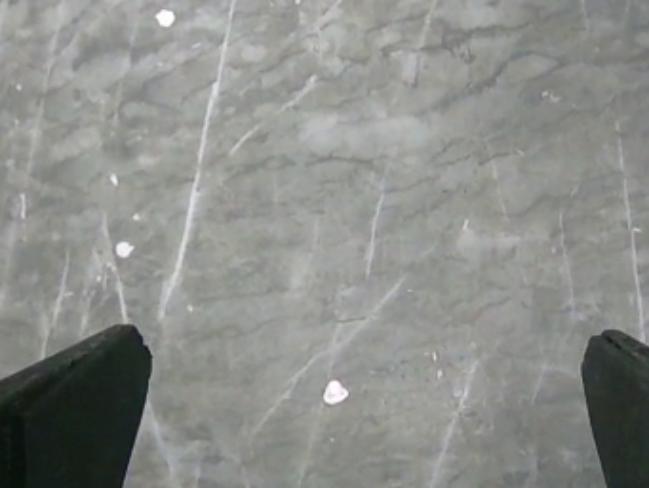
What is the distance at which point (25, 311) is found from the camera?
13.52 inches

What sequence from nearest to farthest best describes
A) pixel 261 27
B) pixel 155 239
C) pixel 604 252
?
pixel 604 252 < pixel 261 27 < pixel 155 239

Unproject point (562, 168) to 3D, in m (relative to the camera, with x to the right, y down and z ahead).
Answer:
(0.082, -0.026, 0.252)

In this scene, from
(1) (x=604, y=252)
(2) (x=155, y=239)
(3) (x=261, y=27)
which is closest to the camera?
(1) (x=604, y=252)

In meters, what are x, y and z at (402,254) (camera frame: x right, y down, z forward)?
(0.029, 0.004, 0.277)

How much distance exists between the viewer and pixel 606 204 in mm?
248

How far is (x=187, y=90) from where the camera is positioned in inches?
11.77

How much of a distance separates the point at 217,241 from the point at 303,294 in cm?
4.1

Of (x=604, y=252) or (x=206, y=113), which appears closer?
(x=604, y=252)

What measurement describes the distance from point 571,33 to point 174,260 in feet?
0.579

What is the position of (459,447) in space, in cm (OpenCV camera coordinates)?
(5.1, 7.7, 28.0)

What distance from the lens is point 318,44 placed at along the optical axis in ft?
0.910

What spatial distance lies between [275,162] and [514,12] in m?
0.104

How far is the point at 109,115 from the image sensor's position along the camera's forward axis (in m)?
0.313

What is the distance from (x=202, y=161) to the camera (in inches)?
11.84

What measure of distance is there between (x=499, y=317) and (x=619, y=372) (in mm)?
147

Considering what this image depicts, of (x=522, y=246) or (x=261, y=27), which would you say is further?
(x=261, y=27)

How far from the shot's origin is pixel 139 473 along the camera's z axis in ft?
1.096

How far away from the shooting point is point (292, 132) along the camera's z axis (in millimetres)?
286

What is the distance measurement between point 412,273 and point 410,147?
4.6 centimetres

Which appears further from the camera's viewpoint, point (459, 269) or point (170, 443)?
point (170, 443)

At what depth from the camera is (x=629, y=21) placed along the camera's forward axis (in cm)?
23.8

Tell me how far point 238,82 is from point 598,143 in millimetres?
135
